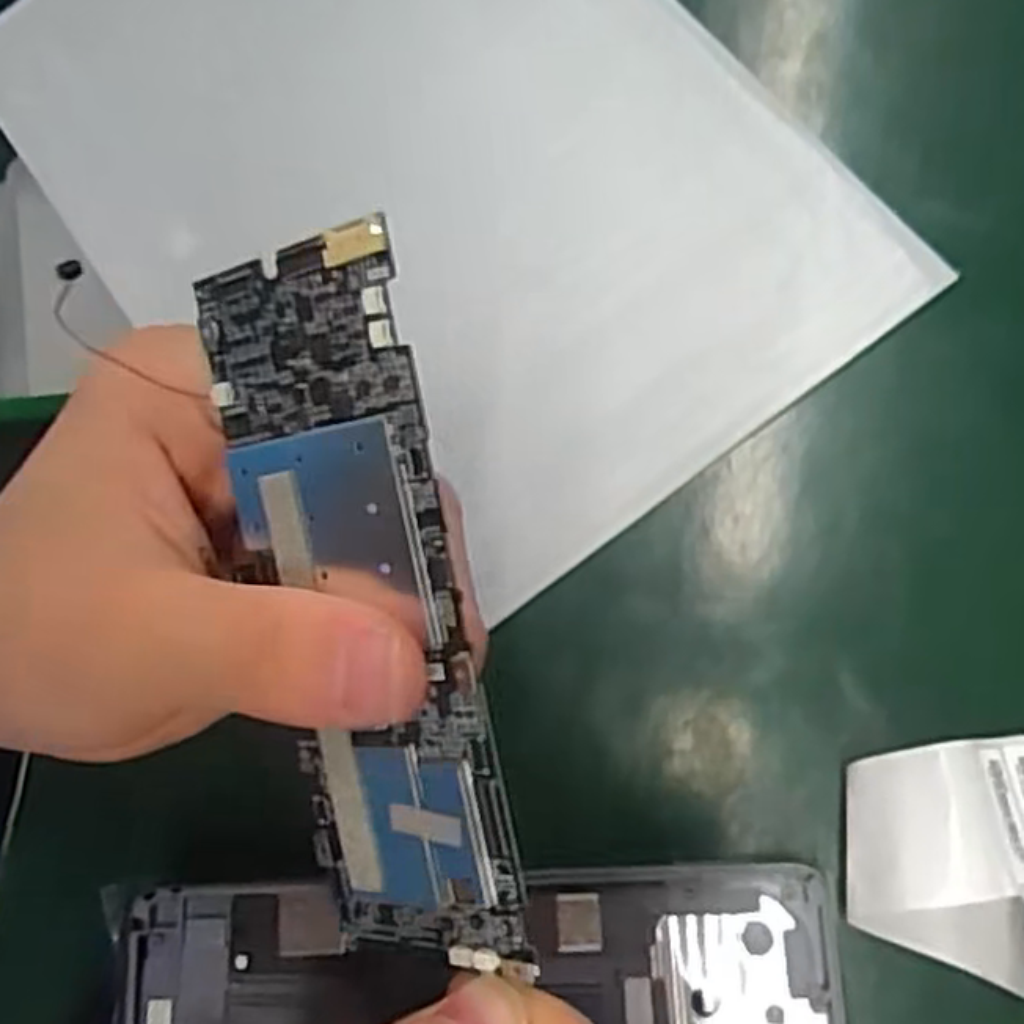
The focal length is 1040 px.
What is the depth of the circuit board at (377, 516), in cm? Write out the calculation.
Endpoints: (304, 238), (459, 969)
Real span ~ 12.6 cm
Apparent span = sqrt((459 - 304)**2 + (969 - 238)**2) = 747 px
Distance from the camera = focal length * real span / apparent span = 1040 * 12.6 / 747 = 17.5 cm
